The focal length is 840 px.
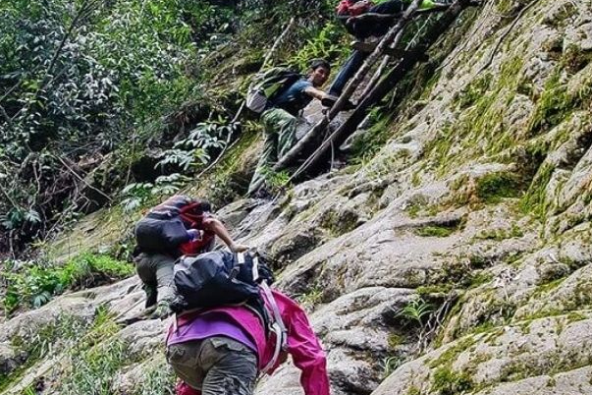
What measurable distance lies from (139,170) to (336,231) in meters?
7.29

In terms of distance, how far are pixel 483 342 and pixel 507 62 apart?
357 cm

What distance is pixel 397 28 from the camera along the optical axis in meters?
9.74

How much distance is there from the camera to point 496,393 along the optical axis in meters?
3.68

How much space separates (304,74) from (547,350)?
8.16m

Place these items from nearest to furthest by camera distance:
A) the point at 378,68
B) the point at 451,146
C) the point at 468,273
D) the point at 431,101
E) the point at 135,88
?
1. the point at 468,273
2. the point at 451,146
3. the point at 431,101
4. the point at 378,68
5. the point at 135,88

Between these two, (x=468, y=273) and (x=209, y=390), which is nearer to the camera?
(x=209, y=390)

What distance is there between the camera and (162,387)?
622cm

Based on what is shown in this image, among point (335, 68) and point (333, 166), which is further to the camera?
point (335, 68)

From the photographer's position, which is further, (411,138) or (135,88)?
(135,88)

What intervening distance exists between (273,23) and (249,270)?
11.2 meters

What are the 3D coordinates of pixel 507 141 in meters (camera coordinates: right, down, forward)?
(1.53, -0.41, 6.16)

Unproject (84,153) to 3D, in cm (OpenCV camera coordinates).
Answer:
(-389, -80, 1527)

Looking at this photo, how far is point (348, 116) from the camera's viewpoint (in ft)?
31.9

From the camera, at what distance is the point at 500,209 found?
221 inches

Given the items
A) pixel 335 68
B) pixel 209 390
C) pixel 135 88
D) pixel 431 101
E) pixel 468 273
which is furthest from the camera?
pixel 135 88

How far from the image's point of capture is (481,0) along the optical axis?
31.4 ft

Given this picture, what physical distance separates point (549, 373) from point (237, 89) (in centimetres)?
1085

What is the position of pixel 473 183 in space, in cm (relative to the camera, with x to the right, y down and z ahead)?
(123, -10, 589)

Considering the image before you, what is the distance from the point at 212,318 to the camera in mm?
4311

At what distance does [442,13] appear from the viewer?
32.5 feet

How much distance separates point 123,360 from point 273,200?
2938 mm

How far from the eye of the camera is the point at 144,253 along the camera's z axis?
18.1 feet
